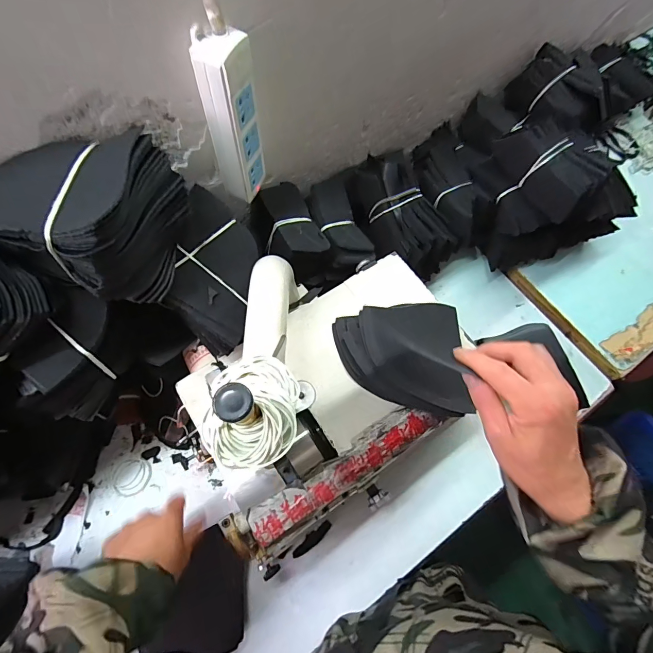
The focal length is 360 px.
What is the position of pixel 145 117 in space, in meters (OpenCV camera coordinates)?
(-0.180, -0.208, 0.364)

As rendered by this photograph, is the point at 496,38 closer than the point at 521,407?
No

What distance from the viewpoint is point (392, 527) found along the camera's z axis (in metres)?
0.509

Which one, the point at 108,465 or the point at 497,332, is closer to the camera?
the point at 108,465

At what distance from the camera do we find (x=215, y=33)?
1.041 feet

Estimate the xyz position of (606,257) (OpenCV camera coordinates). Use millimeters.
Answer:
(505, -124, 656)

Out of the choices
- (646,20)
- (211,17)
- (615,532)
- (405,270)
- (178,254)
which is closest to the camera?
(615,532)

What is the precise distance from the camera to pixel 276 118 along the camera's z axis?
1.527ft

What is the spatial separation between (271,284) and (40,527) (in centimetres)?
47.2

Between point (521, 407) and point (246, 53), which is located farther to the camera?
point (246, 53)

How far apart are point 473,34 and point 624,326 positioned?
527 mm

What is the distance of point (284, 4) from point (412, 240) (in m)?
0.321

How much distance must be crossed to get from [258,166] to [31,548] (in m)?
0.580

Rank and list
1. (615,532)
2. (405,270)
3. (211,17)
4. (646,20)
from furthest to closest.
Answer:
1. (646,20)
2. (405,270)
3. (211,17)
4. (615,532)

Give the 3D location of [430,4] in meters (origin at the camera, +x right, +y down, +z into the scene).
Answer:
(0.130, -0.402, 0.456)

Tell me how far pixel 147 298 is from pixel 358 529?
40.6cm

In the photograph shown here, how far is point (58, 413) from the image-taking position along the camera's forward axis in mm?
376

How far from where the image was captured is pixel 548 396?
0.266 m

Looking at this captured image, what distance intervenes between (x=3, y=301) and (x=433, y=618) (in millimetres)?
435

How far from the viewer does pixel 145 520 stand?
0.390 metres

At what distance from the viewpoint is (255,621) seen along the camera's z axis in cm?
46.3

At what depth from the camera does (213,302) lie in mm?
400

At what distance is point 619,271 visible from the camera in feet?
2.136
